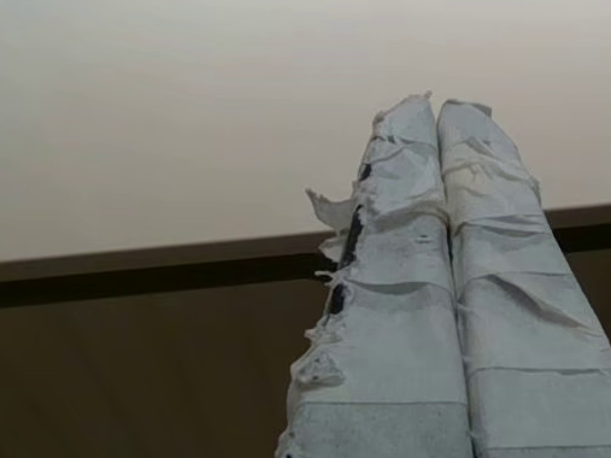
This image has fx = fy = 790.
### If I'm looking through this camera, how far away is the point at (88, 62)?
roughly 446 mm

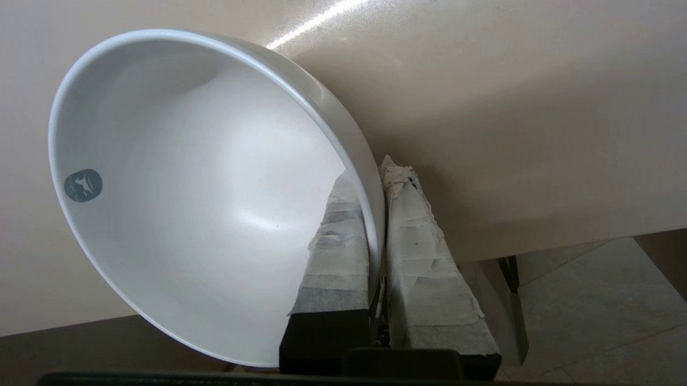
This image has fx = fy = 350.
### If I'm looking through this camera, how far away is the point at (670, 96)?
roughly 113 mm

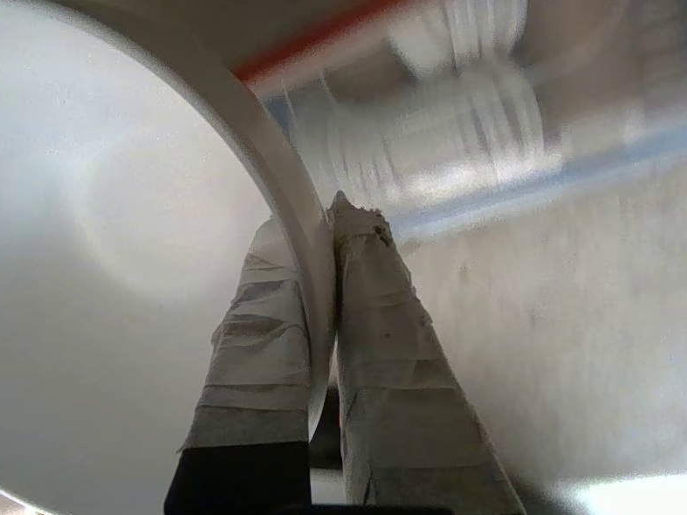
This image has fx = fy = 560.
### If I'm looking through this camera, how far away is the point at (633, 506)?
roughly 649 mm

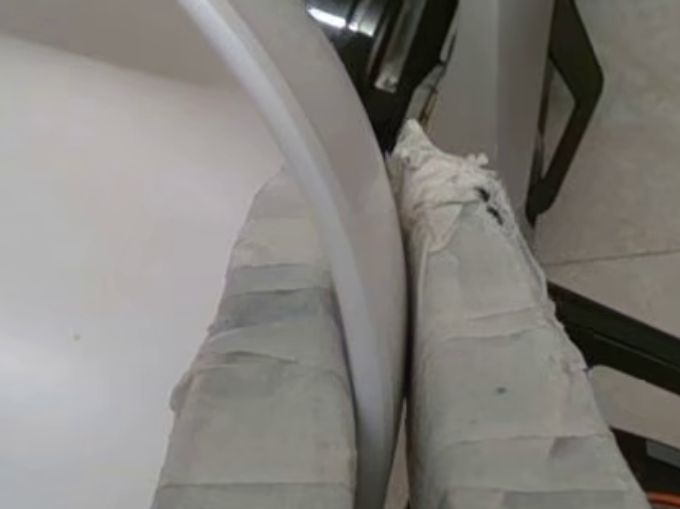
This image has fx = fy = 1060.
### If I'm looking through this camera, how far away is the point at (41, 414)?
roughly 165 mm

